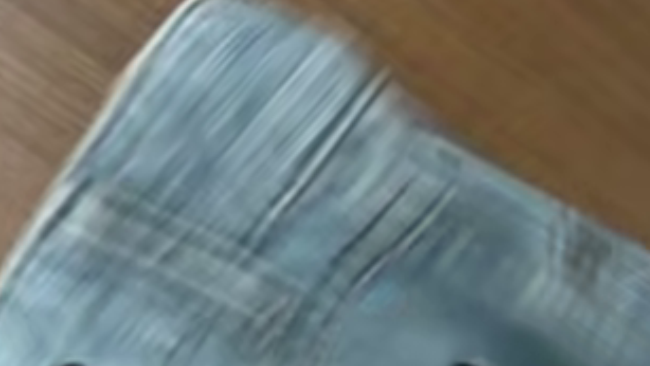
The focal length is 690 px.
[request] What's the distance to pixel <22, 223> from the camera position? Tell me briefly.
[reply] The distance from the camera to pixel <22, 223> is 7.7 in.
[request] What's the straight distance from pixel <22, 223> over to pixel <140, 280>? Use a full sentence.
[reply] The actual distance between pixel <22, 223> and pixel <140, 280> is close to 1.5 in.
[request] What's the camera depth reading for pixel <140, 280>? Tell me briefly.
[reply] The distance from the camera to pixel <140, 280> is 8.1 in.
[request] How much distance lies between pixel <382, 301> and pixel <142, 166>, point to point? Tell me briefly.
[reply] Going straight from pixel <382, 301> to pixel <142, 166> covers 3.6 in.
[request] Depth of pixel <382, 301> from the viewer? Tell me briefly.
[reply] In camera coordinates, pixel <382, 301> has a depth of 9.2 in.
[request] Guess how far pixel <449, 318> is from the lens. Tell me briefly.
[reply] The range from the camera to pixel <449, 318> is 9.5 in.
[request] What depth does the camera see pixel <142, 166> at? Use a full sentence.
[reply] As far as I can tell, pixel <142, 166> is 8.4 in from the camera.
